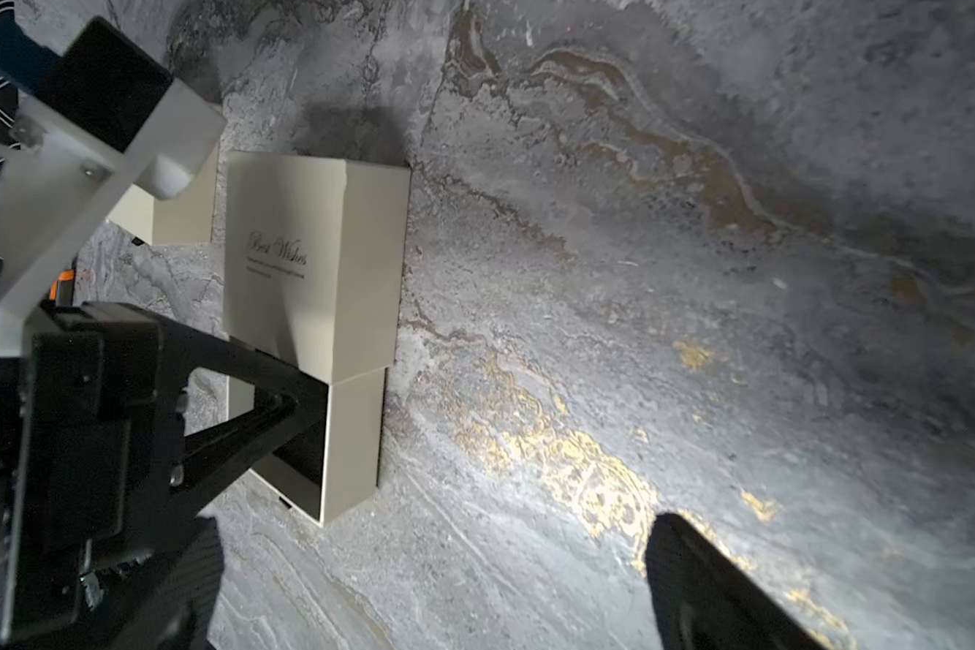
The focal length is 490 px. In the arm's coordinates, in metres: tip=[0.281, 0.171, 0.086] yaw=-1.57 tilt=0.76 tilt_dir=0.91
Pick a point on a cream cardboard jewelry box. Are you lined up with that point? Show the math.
Cream cardboard jewelry box: at (320, 232)
Spot straight below the gripper: (591, 428)
Gap right in the image ≈ -0.091 m
Gap up in the image ≈ 0.060 m
Image right, in the arm's axes = (cos(yaw), sin(yaw)) = (cos(-1.57), sin(-1.57)) = (0.001, -1.000)
Image up, in the arm's axes = (-sin(yaw), cos(yaw)) = (1.000, 0.001)
Move = gap right · image right + gap up · image up = -0.091 · (0.001, -1.000) + 0.060 · (1.000, 0.001) = (0.060, 0.091) m
Target = tip + move = (0.281, 0.171) + (0.060, 0.091) = (0.341, 0.262) m
Length of the move = √(0.060² + 0.091²) = 0.109 m
Lined up (within 0.02 m)? 0.109 ≥ 0.02, so no
